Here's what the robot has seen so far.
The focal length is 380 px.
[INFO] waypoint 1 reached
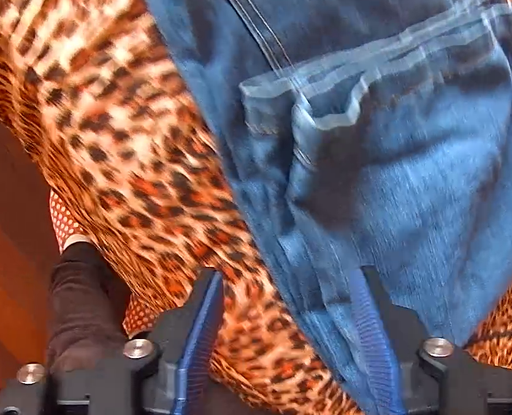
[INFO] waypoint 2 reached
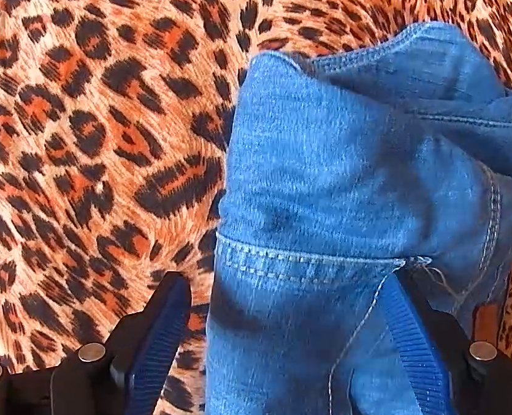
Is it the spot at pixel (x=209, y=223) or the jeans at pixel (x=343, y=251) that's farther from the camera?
the spot at pixel (x=209, y=223)
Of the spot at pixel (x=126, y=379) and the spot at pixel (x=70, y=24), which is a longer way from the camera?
the spot at pixel (x=70, y=24)
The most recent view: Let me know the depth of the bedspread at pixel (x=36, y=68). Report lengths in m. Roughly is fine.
0.14 m
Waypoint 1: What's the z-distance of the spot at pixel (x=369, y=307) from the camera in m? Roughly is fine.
0.09 m
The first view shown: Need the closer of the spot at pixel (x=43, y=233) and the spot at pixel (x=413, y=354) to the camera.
the spot at pixel (x=413, y=354)
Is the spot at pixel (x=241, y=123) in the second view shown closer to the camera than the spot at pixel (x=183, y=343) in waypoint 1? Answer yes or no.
no
